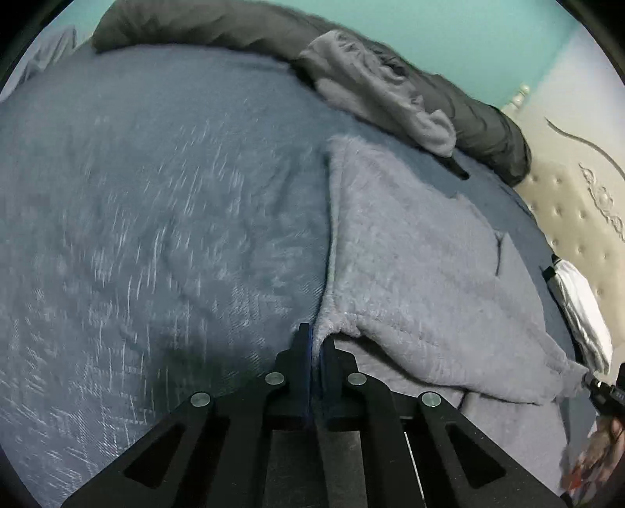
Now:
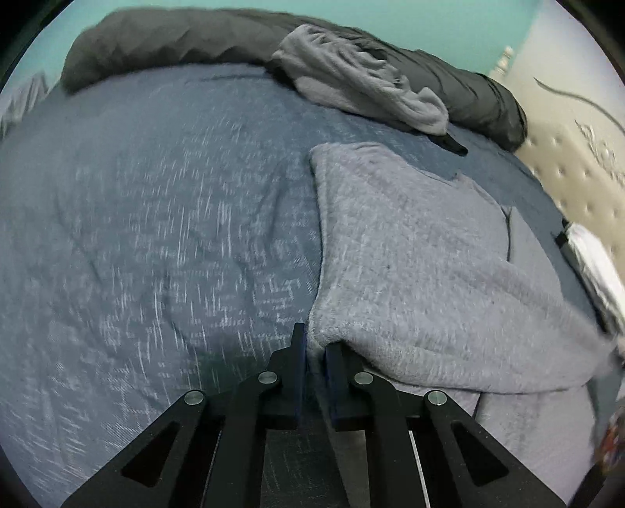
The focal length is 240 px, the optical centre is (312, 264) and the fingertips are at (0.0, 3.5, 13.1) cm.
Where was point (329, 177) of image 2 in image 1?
[345, 167]
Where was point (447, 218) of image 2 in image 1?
[445, 228]
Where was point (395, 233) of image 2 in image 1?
[401, 230]
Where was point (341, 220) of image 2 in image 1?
[354, 208]
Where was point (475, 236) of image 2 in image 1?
[469, 249]
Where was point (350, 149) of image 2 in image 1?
[364, 148]
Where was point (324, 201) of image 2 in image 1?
[337, 188]
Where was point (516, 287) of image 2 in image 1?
[501, 299]
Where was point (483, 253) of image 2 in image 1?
[475, 264]
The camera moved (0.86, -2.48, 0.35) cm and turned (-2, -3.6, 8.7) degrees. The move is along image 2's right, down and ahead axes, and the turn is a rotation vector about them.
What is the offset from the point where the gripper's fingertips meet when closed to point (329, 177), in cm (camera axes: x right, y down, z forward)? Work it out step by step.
Match in image 1: (345, 167)
Lens distortion: too large to triangulate
Depth ≈ 19.5 cm
Right of the camera ≈ 1.5 cm
Down from the camera ≈ -7.4 cm
From the fingertips = (right, down, depth) - fingertips = (1.5, -7.4, 19.5) - (0.0, 3.5, 13.1) = (1.5, -10.9, 6.4) cm
Between the fingers? no
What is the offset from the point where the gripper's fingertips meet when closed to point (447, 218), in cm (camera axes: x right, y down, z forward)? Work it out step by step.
Match in image 1: (445, 228)
Lens distortion: too large to triangulate
Depth ≈ 23.6 cm
Right of the camera ≈ 15.2 cm
Down from the camera ≈ -5.2 cm
From the fingertips = (right, down, depth) - fingertips = (15.2, -5.2, 23.6) - (0.0, 3.5, 13.1) = (15.2, -8.7, 10.5) cm
Between the fingers? no
